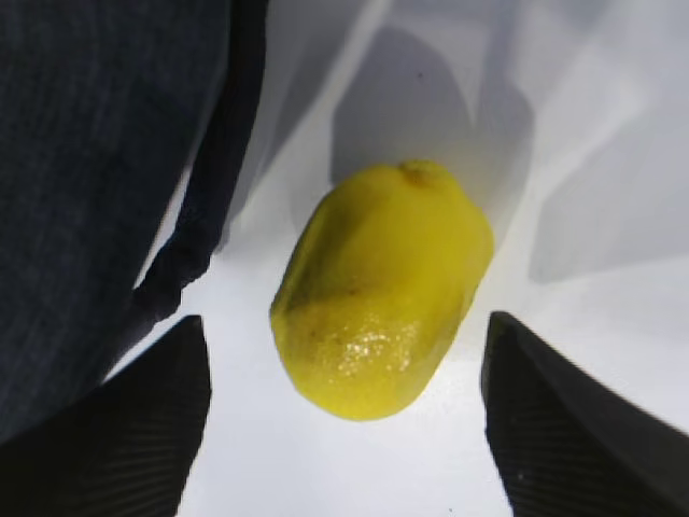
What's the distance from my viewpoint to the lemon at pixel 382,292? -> 11.0cm
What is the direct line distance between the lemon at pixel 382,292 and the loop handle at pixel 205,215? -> 8.3cm
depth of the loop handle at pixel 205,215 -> 17.1cm
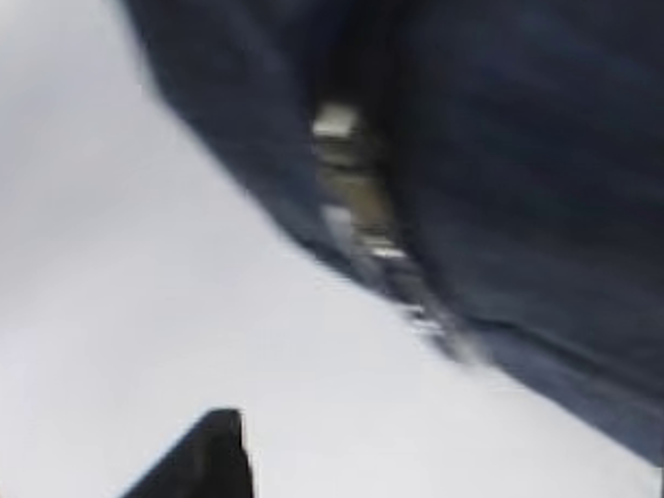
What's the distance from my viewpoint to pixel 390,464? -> 26.5cm
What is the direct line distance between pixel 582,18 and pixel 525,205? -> 2.4cm
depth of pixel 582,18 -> 9.6cm
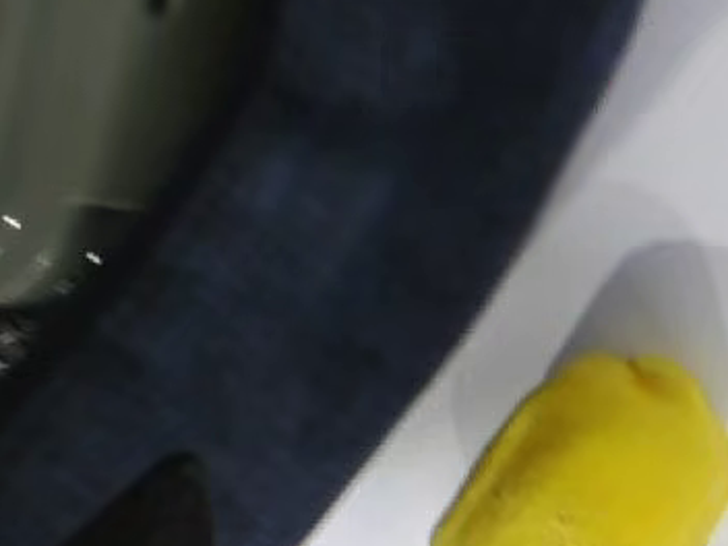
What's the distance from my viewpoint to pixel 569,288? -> 22.4cm
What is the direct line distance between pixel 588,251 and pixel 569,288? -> 0.9cm
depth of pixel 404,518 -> 25.3cm
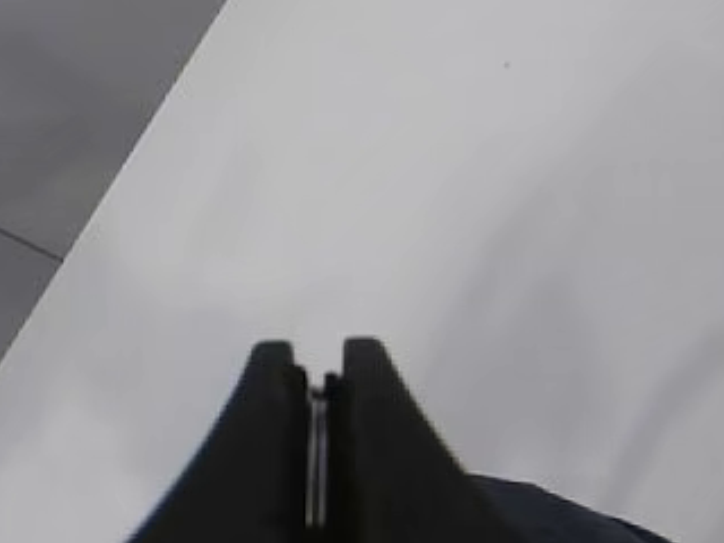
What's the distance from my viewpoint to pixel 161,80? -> 123.3cm
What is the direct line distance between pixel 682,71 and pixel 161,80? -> 88.7cm
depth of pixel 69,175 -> 125.4cm
